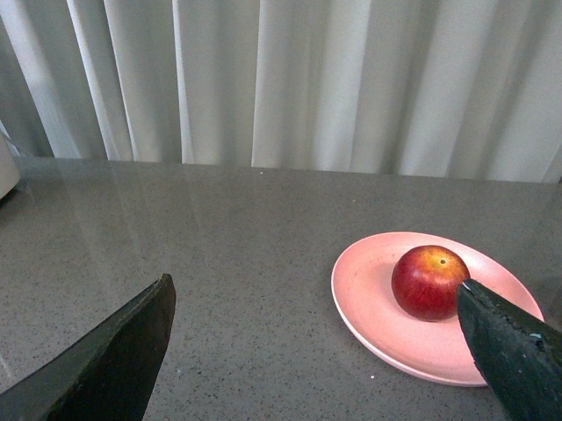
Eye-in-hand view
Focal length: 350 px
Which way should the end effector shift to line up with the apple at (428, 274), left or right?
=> Right.
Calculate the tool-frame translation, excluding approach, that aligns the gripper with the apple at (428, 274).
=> Right: 14.2 cm, then down: 16.0 cm.
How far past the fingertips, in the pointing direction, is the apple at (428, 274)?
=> 20.1 cm.
